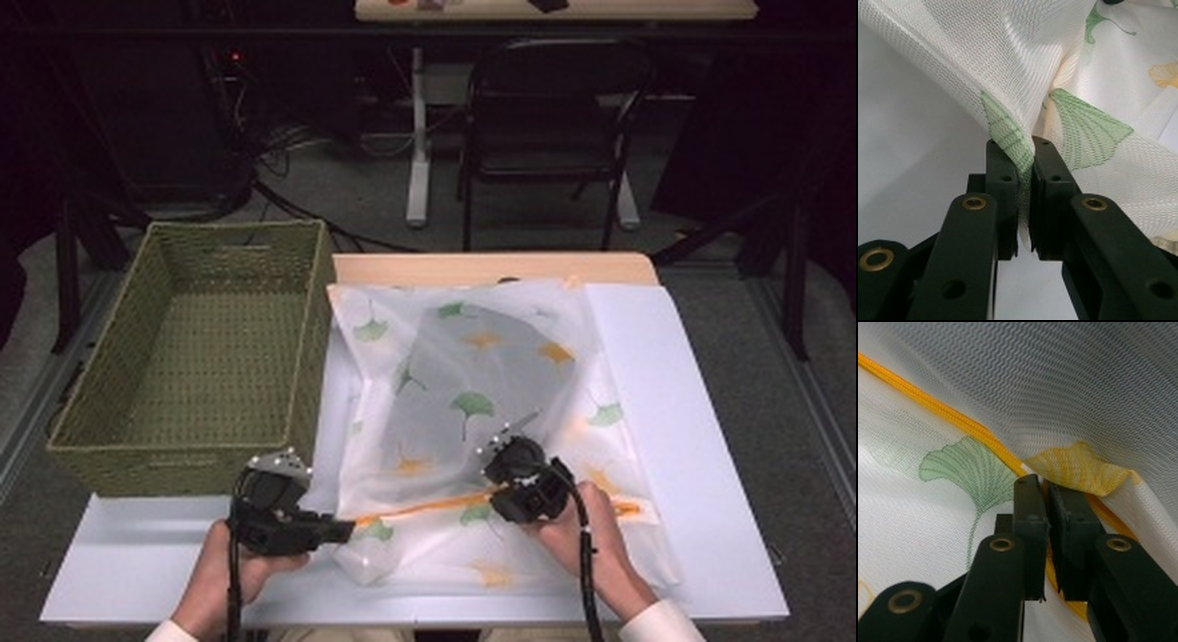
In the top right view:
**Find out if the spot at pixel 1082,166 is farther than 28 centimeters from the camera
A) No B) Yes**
A)

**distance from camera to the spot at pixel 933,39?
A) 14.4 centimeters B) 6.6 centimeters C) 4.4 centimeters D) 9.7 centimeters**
D)

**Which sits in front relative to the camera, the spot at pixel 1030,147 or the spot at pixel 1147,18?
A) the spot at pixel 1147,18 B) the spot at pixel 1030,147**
B)

